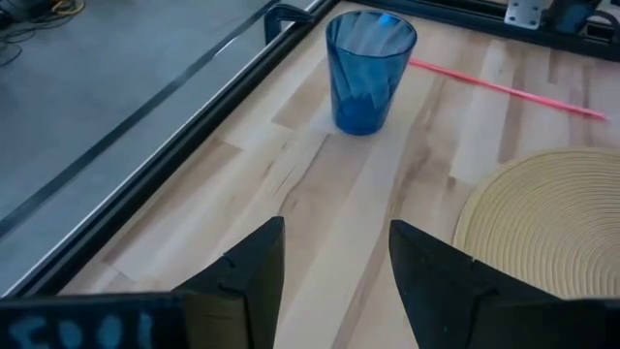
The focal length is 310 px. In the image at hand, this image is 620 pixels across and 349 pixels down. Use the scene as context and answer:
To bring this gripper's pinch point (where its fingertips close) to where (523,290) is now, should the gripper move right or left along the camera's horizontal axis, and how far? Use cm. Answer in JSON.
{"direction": "right", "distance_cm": 3.1}

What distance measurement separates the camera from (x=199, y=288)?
0.197 ft

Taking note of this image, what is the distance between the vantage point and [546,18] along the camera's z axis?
482mm

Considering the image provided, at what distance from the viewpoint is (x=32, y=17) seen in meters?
2.27

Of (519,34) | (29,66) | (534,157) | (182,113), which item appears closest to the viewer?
(534,157)

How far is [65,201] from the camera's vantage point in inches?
54.57

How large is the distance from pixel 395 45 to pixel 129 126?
5.647ft

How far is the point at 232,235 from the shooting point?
0.30m

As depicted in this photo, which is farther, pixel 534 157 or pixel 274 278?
pixel 534 157

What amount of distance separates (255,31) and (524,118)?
218.8 centimetres

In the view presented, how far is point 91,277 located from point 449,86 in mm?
472

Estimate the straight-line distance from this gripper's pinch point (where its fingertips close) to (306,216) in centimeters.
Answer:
20.9

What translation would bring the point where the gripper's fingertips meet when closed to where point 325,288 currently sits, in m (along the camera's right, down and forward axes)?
(0.001, 0.078, 0.165)

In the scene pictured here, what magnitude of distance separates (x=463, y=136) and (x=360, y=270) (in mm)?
216

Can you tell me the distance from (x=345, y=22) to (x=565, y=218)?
0.981 feet

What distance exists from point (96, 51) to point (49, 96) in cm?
46.7

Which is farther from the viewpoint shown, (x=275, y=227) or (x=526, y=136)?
(x=526, y=136)

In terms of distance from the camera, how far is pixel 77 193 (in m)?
1.41

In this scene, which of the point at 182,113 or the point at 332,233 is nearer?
the point at 332,233

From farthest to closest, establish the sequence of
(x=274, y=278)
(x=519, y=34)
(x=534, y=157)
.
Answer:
1. (x=519, y=34)
2. (x=534, y=157)
3. (x=274, y=278)

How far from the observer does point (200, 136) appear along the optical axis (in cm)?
36.9

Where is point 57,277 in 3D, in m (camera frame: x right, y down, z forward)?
(-0.223, 0.087, 0.271)

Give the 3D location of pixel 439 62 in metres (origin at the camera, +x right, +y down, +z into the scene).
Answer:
(0.190, -0.172, 0.468)

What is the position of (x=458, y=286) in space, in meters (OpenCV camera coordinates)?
(0.031, 0.023, 0.065)

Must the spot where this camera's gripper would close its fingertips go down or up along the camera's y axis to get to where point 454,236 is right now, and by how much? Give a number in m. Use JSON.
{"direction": "down", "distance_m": 0.037}

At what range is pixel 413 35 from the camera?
30.7cm

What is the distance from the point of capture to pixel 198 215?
1.045 feet
